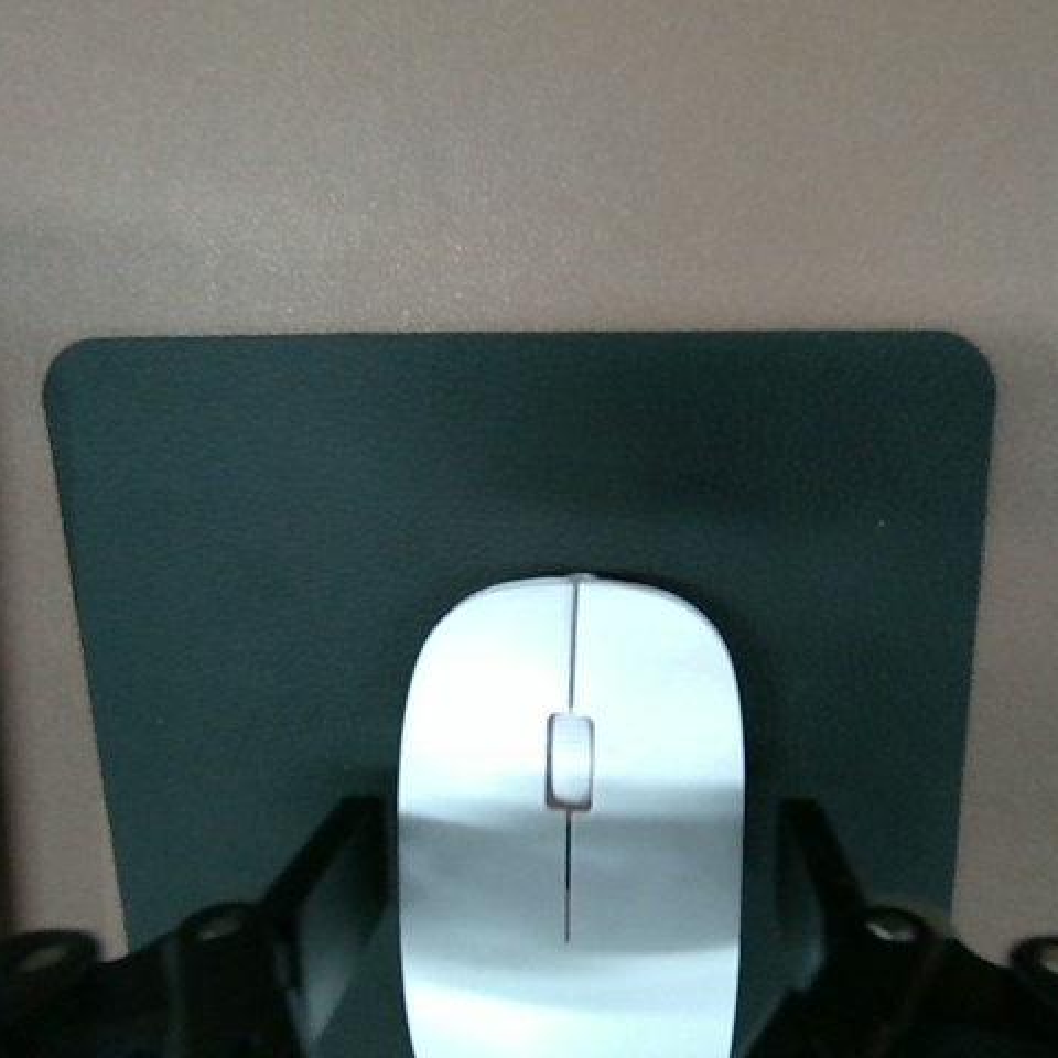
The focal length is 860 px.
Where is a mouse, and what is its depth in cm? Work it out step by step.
Position in the image: (569, 776)
Opposite edges: (397, 815), (743, 815)
Size in the image = 743 - 397 = 346 px
Actual size ~ 5.8 cm
Distance = focal length * actual size / size in the image = 860 * 5.8 / 346 = 14.4 cm
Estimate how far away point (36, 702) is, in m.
0.160
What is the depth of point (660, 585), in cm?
15.4
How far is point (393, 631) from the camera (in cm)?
15.6
